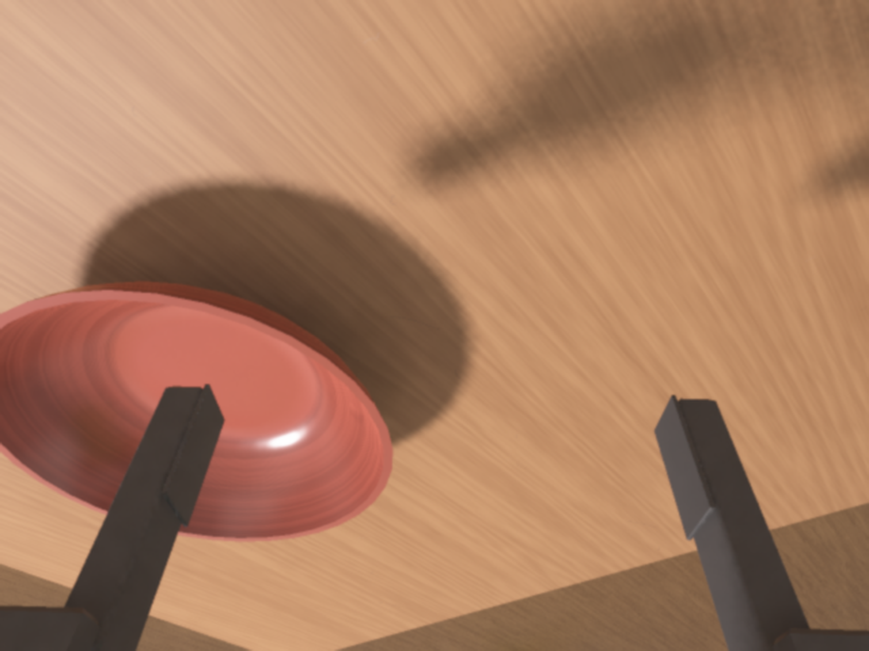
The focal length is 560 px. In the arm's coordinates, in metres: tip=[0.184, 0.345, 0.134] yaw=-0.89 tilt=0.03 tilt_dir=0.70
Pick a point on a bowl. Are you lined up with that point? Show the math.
Bowl: at (261, 385)
Going straight down, the gripper lands at: (442, 240)
Offset right in the picture ≈ -0.064 m
Offset up in the picture ≈ -0.061 m
Picture right, in the arm's axes = (cos(yaw), sin(yaw)) = (cos(-0.89), sin(-0.89)) = (0.629, -0.777)
Picture up, in the arm's axes = (-sin(yaw), cos(yaw)) = (0.777, 0.629)
Move = offset right × picture right + offset up × picture up = -0.064 × (0.629, -0.777) + (-0.061) × (0.777, 0.629) = (-0.088, 0.011) m
Goal = tip + move = (0.184, 0.345) + (-0.088, 0.011) = (0.096, 0.356) m
Length of the move = √((-0.088)² + 0.011²) = 0.089 m
Lined up (within 0.02 m)? 0.089 ≥ 0.02, so no
